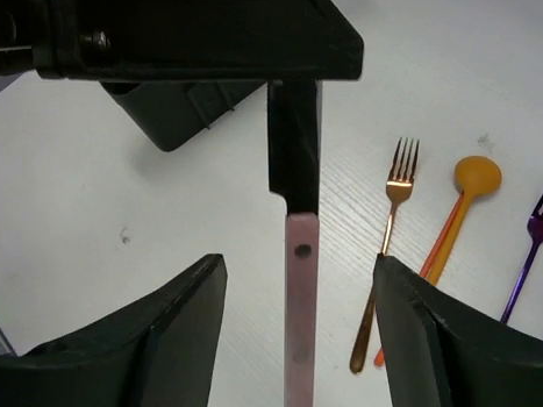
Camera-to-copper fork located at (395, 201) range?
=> Approximately 41.0 centimetres.
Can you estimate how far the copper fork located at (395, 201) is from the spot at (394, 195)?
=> Approximately 0.6 centimetres.
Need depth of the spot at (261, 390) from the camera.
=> Approximately 36.9 centimetres.
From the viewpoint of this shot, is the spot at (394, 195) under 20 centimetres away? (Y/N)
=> N.
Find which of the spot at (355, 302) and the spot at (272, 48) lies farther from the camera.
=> The spot at (355, 302).
